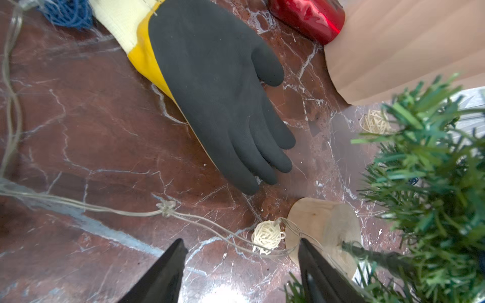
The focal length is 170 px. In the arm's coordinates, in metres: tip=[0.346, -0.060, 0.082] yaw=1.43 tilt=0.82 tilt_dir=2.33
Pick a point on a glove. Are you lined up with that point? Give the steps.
Glove: pixel (194, 48)
Spot straight below the gripper: (198, 221)
Error right in the picture ≈ -0.018 m
Error up in the picture ≈ 0.130 m
Picture right, in the arm's axes = (cos(yaw), sin(yaw)) = (cos(1.43), sin(1.43)) = (0.140, 0.990)
Picture up, in the arm's axes = (-sin(yaw), cos(yaw)) = (-0.990, 0.140)
Move = error right × picture right + error up × picture up = -0.018 × (0.140, 0.990) + 0.130 × (-0.990, 0.140) = (-0.131, 0.000) m
Goal = tip + move = (0.346, -0.060) + (-0.131, 0.000) = (0.215, -0.060) m
Distance to move = √((-0.131)² + 0.000²) = 0.131 m
Lined up (within 0.02 m)? 0.131 ≥ 0.02, so no
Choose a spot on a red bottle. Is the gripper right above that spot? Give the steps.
Red bottle: pixel (315, 17)
Spot straight below the gripper: (198, 221)
Error right in the picture ≈ 0.138 m
Error up in the picture ≈ 0.232 m
Picture right, in the arm's axes = (cos(yaw), sin(yaw)) = (cos(1.43), sin(1.43)) = (0.140, 0.990)
Picture up, in the arm's axes = (-sin(yaw), cos(yaw)) = (-0.990, 0.140)
Move = error right × picture right + error up × picture up = 0.138 × (0.140, 0.990) + 0.232 × (-0.990, 0.140) = (-0.210, 0.169) m
Goal = tip + move = (0.346, -0.060) + (-0.210, 0.169) = (0.136, 0.109) m
Distance to move = √((-0.210)² + 0.169²) = 0.270 m
Lined up (within 0.02 m)? 0.270 ≥ 0.02, so no
